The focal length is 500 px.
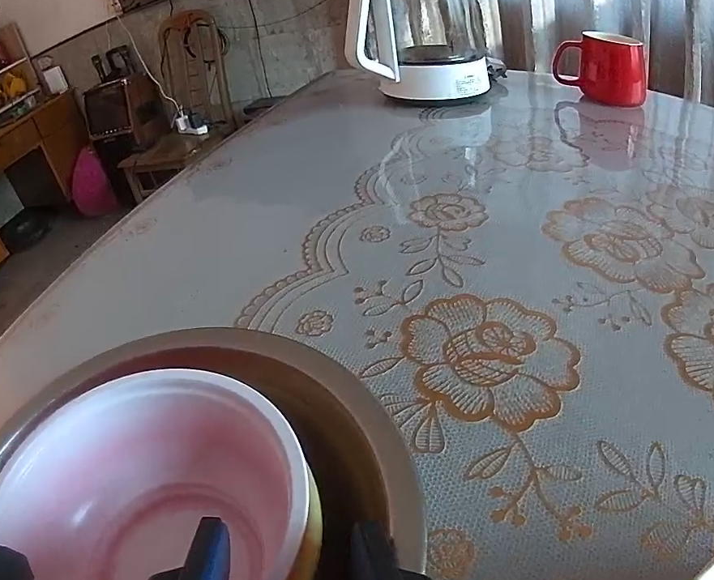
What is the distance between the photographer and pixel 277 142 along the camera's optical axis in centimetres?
52.1

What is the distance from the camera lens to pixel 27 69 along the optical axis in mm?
2334

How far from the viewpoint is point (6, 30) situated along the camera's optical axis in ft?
7.140

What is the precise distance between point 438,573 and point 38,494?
15.1 cm

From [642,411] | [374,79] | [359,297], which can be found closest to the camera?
[642,411]

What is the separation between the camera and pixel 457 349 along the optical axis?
0.241 metres

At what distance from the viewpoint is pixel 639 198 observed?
35.3cm

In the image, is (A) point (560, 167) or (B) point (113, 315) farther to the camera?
(A) point (560, 167)

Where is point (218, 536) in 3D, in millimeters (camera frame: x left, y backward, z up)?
(30, -98, -54)

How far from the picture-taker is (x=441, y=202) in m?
0.365

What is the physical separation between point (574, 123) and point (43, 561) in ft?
1.870

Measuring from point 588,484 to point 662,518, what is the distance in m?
0.036

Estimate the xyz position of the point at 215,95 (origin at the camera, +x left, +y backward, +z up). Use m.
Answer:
(0.595, -2.069, 0.903)

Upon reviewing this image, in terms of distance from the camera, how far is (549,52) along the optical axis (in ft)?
4.872

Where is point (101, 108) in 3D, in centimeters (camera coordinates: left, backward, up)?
(124.8, -222.2, 100.4)

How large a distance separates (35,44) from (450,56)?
2.853 meters

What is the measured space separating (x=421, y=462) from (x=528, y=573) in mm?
63

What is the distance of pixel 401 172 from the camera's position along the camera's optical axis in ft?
1.355

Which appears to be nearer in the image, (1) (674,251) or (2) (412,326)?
(2) (412,326)

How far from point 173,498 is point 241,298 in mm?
150

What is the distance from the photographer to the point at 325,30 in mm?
1830

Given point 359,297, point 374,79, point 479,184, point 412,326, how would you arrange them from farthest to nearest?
point 374,79 > point 479,184 > point 359,297 > point 412,326

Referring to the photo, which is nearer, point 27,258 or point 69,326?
point 69,326
